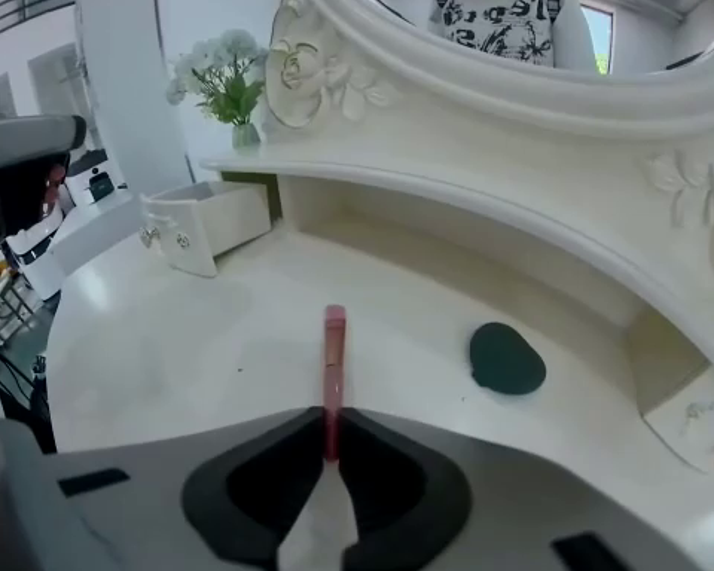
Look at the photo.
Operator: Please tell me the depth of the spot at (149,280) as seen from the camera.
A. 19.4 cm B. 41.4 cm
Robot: A.
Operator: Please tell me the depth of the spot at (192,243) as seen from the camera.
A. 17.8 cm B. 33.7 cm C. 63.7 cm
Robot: A.
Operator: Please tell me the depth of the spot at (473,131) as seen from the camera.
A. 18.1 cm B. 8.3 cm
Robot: A.
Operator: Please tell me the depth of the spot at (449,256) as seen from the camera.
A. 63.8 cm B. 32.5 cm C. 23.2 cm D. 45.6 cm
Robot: C.
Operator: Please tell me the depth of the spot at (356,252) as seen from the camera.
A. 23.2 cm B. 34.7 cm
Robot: A.
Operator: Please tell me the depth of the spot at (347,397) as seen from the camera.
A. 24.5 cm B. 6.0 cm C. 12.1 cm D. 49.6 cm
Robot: C.
